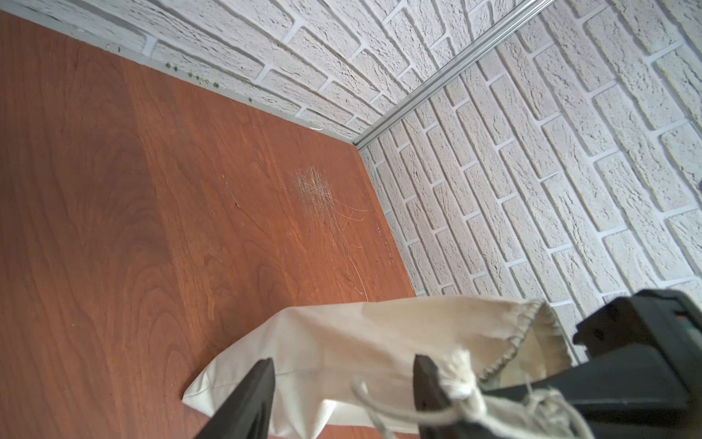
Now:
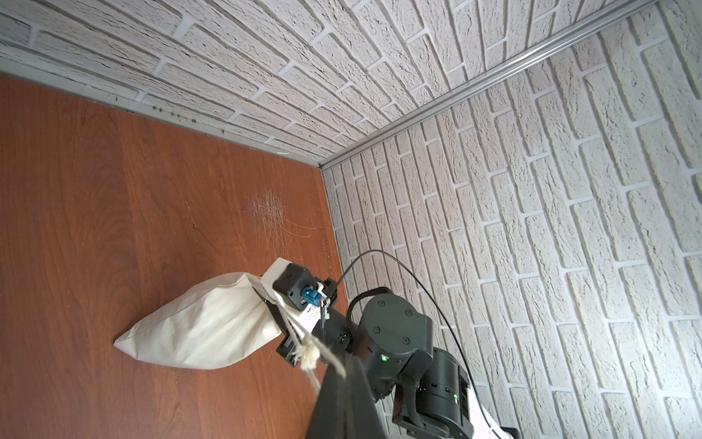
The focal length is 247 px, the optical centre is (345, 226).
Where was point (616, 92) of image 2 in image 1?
out of view
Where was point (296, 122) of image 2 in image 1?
[333, 78]
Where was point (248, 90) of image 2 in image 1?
[281, 25]
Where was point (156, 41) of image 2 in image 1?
out of view
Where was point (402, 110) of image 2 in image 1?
[453, 48]
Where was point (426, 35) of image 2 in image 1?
out of view
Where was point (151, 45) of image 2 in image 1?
out of view
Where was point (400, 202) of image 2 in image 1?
[463, 162]
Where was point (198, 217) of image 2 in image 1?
[239, 194]
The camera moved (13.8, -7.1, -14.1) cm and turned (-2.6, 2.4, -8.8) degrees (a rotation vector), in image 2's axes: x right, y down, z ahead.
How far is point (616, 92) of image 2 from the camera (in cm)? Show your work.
In image 1: out of view, so can't triangulate
Depth ≈ 54.1 cm
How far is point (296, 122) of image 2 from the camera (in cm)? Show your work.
In image 1: (333, 78)
Lens distortion: small, but non-square pixels can throw off triangulation
Depth ≈ 69.1 cm
